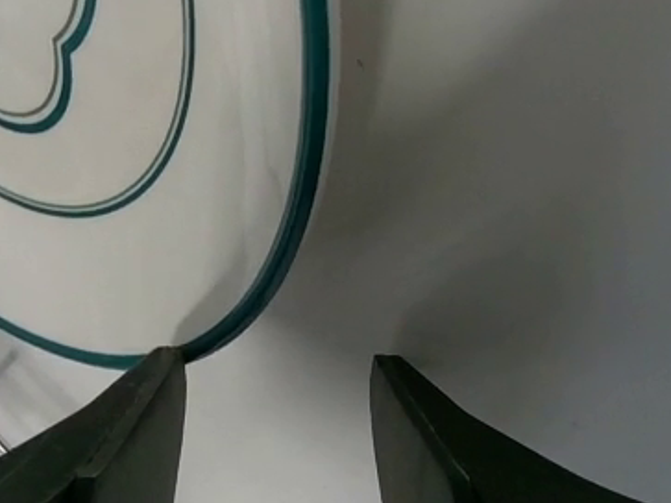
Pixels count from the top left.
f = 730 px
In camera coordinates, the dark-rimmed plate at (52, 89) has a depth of 156 millimetres.
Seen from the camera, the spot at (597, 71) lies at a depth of 97 millimetres.
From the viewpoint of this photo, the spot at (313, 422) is 180 millimetres away.
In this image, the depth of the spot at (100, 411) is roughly 105 millimetres.
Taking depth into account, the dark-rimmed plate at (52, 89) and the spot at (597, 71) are 113 millimetres apart.
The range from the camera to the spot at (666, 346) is 116 millimetres.
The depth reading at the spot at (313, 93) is 120 millimetres.
